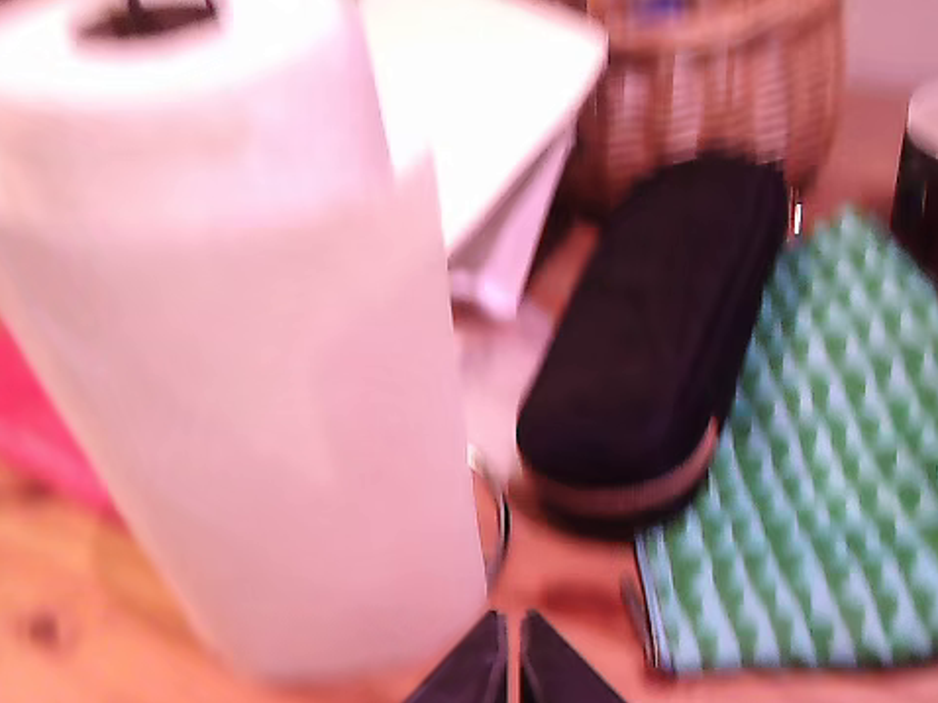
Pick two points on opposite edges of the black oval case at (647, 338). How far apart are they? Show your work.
True span ≈ 8.3 cm
Edge pixels: (566, 310), (740, 371)
Span in the image = √((740 − 566)² + (371 − 310)²) = 184 px
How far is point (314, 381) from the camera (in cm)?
21.7
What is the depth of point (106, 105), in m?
0.188
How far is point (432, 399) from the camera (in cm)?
24.5
